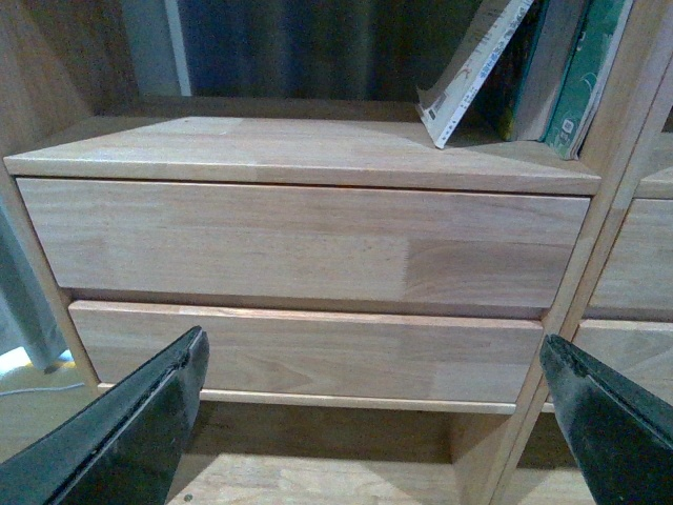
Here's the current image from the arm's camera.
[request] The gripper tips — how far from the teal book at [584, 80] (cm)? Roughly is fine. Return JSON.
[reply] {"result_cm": 42}
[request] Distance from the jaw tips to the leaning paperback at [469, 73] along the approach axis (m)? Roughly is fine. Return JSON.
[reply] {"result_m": 0.39}
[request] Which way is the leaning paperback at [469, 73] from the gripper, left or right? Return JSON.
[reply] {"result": "right"}
